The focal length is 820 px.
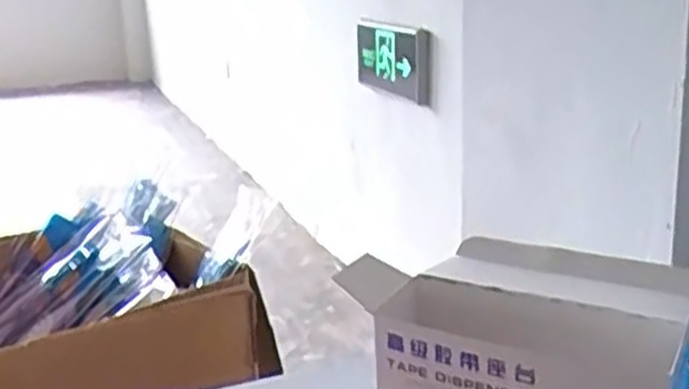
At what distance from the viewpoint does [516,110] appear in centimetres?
123.8

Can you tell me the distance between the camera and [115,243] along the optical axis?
1344 millimetres

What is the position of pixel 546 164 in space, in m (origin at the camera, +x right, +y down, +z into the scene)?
(0.296, -0.044, 1.187)

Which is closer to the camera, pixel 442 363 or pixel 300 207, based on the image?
pixel 442 363

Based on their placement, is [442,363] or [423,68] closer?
[442,363]

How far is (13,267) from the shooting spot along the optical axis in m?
1.334

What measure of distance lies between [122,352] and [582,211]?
0.649 metres

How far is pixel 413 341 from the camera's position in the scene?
58.0 centimetres

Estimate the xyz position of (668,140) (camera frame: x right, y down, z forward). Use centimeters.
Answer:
(35.5, -5.9, 88.6)

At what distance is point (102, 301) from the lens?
123.6cm

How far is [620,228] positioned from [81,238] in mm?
851

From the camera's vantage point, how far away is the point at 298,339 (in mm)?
1840

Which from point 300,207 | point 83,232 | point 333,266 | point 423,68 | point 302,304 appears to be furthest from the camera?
point 300,207

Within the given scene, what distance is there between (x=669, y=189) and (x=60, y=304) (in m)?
0.875

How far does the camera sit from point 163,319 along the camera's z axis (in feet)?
3.558

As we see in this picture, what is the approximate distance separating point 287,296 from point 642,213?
3.812 ft

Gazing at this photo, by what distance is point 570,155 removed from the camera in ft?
3.690

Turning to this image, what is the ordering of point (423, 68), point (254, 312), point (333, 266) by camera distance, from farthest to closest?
point (333, 266)
point (423, 68)
point (254, 312)

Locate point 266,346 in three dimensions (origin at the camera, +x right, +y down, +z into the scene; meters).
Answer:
(-0.113, 0.219, 1.186)

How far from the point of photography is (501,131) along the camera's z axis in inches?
50.21

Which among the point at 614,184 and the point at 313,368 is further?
the point at 313,368

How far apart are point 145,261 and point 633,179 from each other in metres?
0.743

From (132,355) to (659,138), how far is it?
0.703 meters
